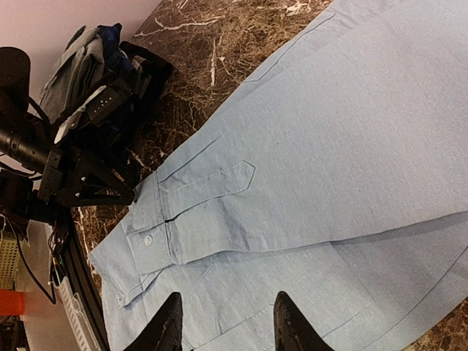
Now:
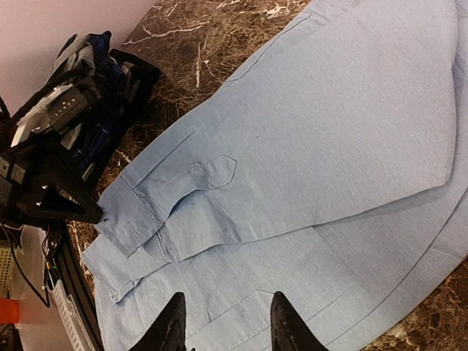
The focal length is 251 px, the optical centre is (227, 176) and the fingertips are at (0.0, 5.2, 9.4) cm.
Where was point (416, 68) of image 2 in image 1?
[448, 82]
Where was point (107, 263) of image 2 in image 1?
[115, 265]
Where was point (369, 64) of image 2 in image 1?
[399, 74]
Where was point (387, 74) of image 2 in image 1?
[417, 85]
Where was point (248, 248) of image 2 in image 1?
[264, 262]
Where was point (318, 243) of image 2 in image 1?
[337, 262]
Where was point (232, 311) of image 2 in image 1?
[244, 325]
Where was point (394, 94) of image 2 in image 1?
[424, 108]
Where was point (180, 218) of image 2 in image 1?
[191, 220]
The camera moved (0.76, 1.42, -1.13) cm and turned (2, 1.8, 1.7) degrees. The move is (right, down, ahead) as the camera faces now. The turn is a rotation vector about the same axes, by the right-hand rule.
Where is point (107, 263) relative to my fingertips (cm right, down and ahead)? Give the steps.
Match in image 1: (115, 265)
Lens distortion: noticeable, but triangulation still works here
Corrected for the turn = (115, 265) rotated by (-2, -1.8, -1.7) degrees = (107, 280)
Shift in y = 280 - 263 = 17 px
Pixels from centre = 280 - 176 = 104 px
Depth = (focal length * move down - pixels from centre * move ahead) / shift = (251 * 1.42 - 104 * (-1.13)) / 17 = (356.42 - (-117.52)) / 17 = 473.94 / 17 = 27.9 cm
Right of the camera: about -15.1 cm
Down from the camera: about 11.0 cm
From the fingertips = (right, down, depth) - fingertips = (-15.1, 11.0, 27.9) - (0.0, 5.2, 9.4) = (-15.1, 5.8, 18.5) cm
Between the fingers? no
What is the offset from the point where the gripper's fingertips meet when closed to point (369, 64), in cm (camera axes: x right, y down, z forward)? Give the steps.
Match in image 1: (399, 74)
Lens distortion: too large to triangulate
Depth by eye: about 17.4 cm
Right of the camera: about 12.0 cm
Down from the camera: about -9.4 cm
From the fingertips = (right, down, depth) - fingertips = (12.0, -9.4, 17.4) - (0.0, 5.2, 9.4) = (12.0, -14.6, 8.0) cm
Between the fingers? no
